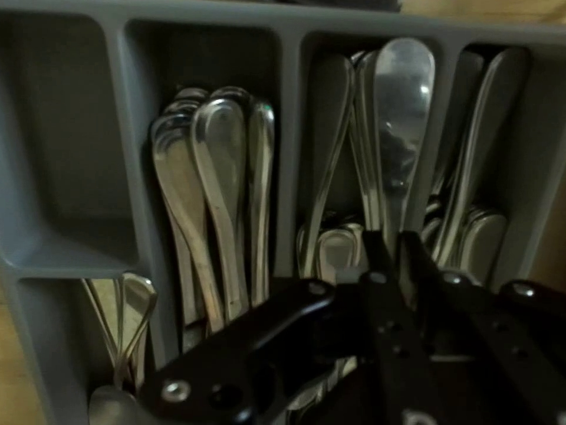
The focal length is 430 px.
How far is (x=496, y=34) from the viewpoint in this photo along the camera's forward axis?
0.16 meters

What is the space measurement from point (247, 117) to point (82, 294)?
0.15 meters

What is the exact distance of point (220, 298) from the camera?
0.757 ft

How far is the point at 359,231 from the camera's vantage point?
230 mm

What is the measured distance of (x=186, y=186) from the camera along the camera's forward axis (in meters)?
0.19

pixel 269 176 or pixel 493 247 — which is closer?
pixel 269 176

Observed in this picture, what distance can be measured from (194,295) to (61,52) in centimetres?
13.2

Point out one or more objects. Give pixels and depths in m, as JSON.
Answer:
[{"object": "grey cutlery tray", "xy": [70, 272], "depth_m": 0.211}, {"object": "silver utensil", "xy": [405, 82], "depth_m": 0.172}]

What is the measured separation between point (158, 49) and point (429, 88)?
0.12m

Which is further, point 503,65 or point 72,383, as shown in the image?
point 72,383

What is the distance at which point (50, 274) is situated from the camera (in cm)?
21.1

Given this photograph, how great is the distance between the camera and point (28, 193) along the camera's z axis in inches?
8.55

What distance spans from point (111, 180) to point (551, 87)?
0.21 meters

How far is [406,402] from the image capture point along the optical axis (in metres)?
0.07

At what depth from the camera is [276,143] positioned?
0.19 m

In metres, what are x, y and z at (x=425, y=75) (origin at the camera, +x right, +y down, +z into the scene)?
(0.057, -0.054, 0.168)

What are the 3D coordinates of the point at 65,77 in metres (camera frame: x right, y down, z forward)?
(-0.101, -0.063, 0.208)

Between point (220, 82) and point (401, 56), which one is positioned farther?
point (220, 82)
